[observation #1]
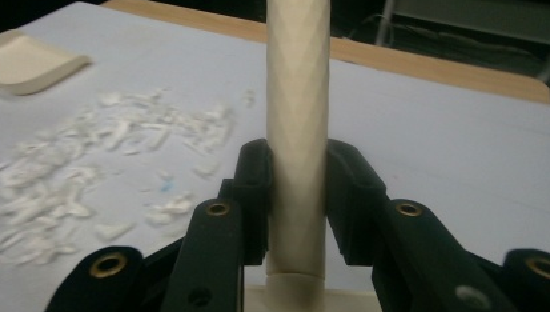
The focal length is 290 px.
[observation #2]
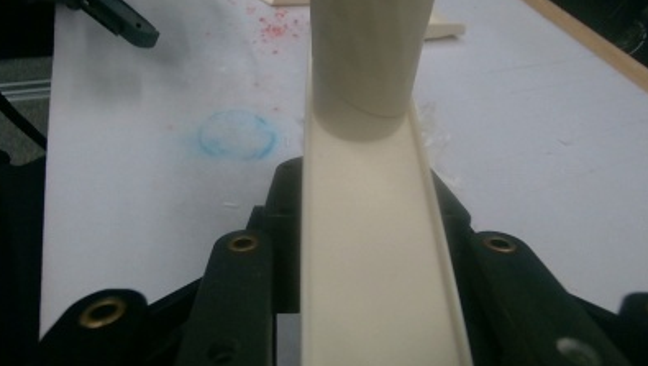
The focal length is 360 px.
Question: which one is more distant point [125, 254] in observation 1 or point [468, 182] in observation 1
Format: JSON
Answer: {"result": "point [468, 182] in observation 1"}

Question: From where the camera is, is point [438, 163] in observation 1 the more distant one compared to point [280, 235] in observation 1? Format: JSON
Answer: {"result": true}

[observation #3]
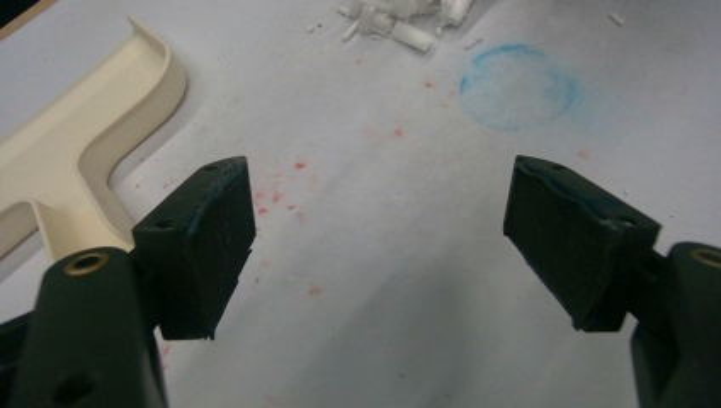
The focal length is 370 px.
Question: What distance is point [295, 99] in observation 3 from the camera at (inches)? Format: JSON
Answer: {"result_in": 7.4}

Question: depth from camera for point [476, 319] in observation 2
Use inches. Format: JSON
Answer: {"result_in": 2.7}

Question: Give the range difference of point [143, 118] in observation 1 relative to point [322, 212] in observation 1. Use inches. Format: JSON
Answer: {"result_in": 9.1}

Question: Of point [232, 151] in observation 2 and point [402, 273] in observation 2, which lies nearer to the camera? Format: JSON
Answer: {"result": "point [402, 273] in observation 2"}

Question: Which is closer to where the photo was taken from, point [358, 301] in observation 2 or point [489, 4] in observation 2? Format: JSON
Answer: {"result": "point [358, 301] in observation 2"}

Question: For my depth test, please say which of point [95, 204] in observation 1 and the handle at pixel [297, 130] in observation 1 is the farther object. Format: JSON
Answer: {"result": "point [95, 204] in observation 1"}

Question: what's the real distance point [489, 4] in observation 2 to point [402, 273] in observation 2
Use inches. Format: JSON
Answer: {"result_in": 17.8}

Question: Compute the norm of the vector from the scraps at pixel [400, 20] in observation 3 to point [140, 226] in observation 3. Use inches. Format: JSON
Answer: {"result_in": 6.7}

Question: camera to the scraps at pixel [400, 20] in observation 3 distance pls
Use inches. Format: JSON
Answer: {"result_in": 7.6}

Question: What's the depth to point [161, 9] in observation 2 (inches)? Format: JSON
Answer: {"result_in": 11.9}

